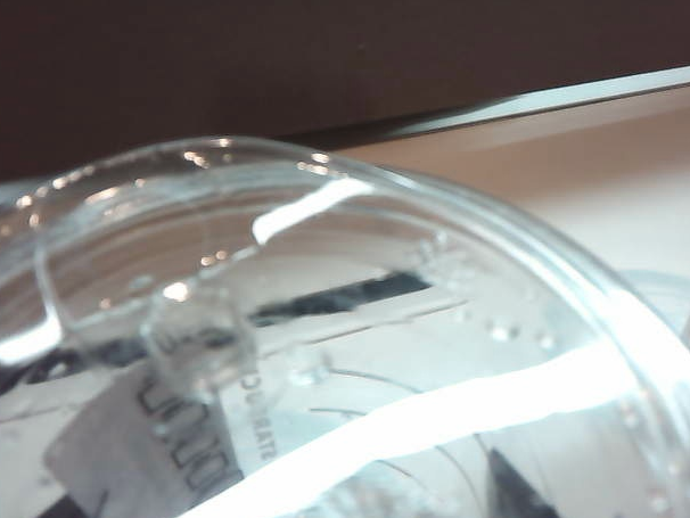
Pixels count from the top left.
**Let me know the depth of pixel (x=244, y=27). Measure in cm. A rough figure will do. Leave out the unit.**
27

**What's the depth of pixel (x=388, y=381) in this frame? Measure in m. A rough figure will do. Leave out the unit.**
0.22

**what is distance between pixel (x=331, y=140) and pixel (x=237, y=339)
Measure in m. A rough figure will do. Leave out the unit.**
0.16

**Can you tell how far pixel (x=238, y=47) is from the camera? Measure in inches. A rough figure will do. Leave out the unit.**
11

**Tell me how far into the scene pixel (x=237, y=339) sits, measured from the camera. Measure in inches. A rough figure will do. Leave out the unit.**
9

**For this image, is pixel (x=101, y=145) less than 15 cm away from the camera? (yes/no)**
no

